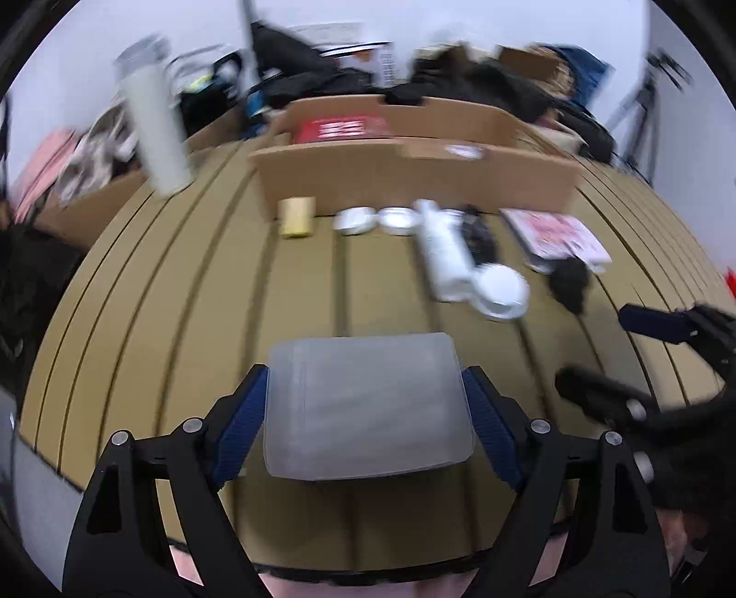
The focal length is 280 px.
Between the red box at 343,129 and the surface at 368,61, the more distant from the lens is the surface at 368,61.
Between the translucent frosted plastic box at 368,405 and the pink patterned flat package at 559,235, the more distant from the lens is the pink patterned flat package.
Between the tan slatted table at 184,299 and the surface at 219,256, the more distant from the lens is the surface at 219,256.
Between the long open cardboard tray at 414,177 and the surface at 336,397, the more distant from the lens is the long open cardboard tray at 414,177.
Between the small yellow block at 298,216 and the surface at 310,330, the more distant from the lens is the small yellow block at 298,216.
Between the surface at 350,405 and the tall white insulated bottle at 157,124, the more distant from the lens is the tall white insulated bottle at 157,124.
